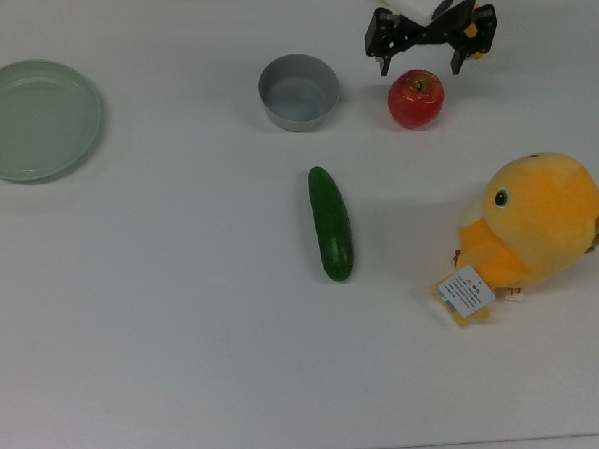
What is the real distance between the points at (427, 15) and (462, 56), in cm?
19.0
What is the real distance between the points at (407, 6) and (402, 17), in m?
0.113
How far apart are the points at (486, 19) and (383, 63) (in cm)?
13.6
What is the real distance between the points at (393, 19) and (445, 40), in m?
0.070
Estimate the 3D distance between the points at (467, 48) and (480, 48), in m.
0.016
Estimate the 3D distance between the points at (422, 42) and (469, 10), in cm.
8.1
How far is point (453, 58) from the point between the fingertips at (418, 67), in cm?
4.5
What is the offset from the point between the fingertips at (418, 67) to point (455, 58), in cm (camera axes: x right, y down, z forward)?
4.3, -0.9, -1.6
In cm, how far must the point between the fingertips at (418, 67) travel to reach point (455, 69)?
4.7
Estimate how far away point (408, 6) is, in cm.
65.9
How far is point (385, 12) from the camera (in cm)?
77.2
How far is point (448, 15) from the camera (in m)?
0.714
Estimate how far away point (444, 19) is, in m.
0.720
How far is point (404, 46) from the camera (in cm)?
79.1
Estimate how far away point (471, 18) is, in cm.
76.6
